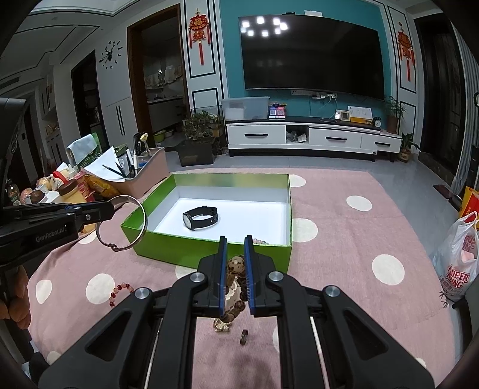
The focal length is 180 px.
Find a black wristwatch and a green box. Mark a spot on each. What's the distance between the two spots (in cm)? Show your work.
Black wristwatch: at (200, 223), depth: about 35.1 cm
Green box: at (255, 203), depth: about 41.8 cm
Difference across the image: about 11.8 cm
Depth difference = 41.8 - 35.1 = 6.7 cm
Total distance = sqrt(difference across the image^2 + depth difference^2) = sqrt(11.8^2 + 6.7^2) = 13.6 cm
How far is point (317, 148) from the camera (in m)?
1.72
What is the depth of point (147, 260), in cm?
29.4
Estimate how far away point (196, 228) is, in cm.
36.1
